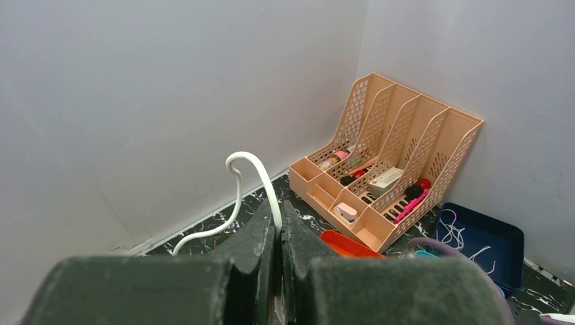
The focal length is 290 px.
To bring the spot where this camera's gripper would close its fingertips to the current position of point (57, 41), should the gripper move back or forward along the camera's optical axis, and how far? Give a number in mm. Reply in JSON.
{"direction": "forward", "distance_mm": 304}

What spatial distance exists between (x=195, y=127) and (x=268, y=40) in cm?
26.5

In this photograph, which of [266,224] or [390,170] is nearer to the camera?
[266,224]

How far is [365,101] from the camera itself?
0.89 metres

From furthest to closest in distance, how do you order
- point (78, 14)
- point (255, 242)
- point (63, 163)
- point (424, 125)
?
point (424, 125)
point (63, 163)
point (78, 14)
point (255, 242)

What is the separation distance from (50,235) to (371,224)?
732 mm

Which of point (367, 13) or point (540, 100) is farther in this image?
point (367, 13)

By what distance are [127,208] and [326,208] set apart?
503 millimetres

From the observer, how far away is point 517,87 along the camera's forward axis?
590mm

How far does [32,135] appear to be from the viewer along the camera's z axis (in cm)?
49.7

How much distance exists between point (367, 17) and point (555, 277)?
2.609ft

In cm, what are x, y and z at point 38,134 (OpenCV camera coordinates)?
(-42.2, -5.4, 50.1)

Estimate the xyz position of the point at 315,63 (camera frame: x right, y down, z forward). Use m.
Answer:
(0.093, -0.282, 0.814)

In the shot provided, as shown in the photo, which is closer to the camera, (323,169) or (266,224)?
(266,224)

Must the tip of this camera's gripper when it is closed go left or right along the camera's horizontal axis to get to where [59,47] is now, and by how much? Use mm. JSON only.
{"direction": "left", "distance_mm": 350}

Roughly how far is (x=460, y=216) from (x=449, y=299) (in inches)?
34.67

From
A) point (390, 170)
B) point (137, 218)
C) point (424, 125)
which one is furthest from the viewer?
point (390, 170)

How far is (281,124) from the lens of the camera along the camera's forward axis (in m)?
0.86

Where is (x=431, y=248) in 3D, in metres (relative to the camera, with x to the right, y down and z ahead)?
(0.379, 0.212, 0.738)

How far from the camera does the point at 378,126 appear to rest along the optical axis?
2.891 ft

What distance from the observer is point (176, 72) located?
1.943 ft

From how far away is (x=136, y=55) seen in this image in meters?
0.53

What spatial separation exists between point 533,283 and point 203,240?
2.623 feet

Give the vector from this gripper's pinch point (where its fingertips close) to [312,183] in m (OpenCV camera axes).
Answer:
(0.087, 0.032, 0.664)

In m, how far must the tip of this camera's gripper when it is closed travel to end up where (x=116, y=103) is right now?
0.53

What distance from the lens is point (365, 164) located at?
3.066 feet

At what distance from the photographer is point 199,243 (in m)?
0.77
